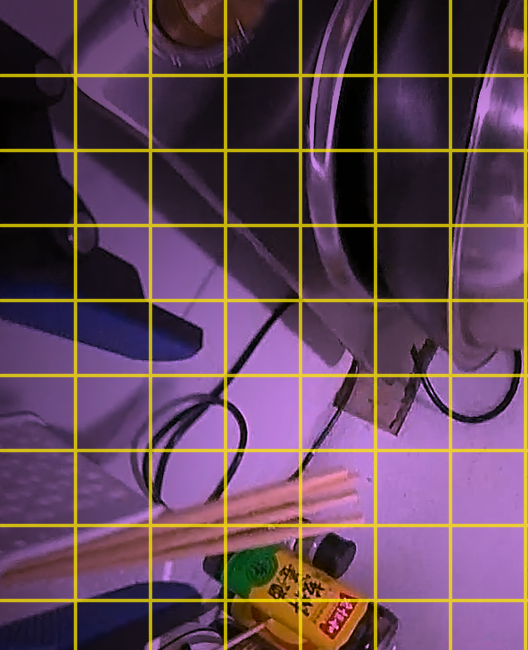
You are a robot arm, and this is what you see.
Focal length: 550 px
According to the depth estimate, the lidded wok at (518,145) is 22.8 centimeters from the camera.
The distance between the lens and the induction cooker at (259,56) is 23.6 centimeters.
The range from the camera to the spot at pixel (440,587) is 48.3 centimeters.
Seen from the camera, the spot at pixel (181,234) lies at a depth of 34.5 centimeters.
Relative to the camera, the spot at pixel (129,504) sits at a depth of 21.7 centimeters.
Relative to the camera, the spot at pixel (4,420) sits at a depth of 26.6 centimeters.
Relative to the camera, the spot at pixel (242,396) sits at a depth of 45.3 centimeters.
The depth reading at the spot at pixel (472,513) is 49.7 centimeters.
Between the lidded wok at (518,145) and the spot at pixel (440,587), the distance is 43.7 centimeters.
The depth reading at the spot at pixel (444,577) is 48.6 centimeters.
